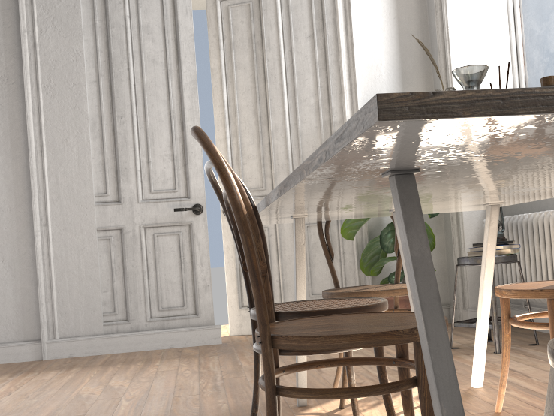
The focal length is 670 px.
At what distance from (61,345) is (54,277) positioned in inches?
18.7

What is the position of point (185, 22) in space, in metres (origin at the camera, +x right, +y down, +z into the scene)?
(-0.67, -1.35, 4.98)

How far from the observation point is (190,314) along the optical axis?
4.83 meters

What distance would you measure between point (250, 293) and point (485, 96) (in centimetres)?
155

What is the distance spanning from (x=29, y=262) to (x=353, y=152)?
4.23 meters

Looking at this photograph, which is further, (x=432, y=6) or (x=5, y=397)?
(x=432, y=6)

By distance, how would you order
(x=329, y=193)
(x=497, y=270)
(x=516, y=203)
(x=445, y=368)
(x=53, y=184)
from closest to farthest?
(x=445, y=368) → (x=329, y=193) → (x=516, y=203) → (x=497, y=270) → (x=53, y=184)

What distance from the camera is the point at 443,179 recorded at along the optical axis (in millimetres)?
1394

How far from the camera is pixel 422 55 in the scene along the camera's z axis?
16.9ft

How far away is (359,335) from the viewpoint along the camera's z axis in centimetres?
129

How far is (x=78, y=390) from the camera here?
335 cm

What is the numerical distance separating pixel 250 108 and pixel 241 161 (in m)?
0.42

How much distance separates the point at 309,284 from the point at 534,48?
232cm

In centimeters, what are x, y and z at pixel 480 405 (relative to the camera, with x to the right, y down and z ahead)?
(76, 74, 242)

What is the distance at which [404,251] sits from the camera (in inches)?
45.1

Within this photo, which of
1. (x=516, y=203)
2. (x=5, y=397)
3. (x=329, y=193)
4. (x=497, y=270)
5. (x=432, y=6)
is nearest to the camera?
(x=329, y=193)

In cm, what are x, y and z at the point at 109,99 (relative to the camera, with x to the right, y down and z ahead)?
(-121, -78, 488)

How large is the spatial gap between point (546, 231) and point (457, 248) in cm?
106

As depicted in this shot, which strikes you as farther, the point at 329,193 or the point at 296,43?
the point at 296,43

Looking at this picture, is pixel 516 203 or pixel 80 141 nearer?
pixel 516 203

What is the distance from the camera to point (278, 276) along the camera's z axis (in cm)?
516

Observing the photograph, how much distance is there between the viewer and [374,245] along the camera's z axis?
478 cm

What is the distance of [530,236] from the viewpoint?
394cm
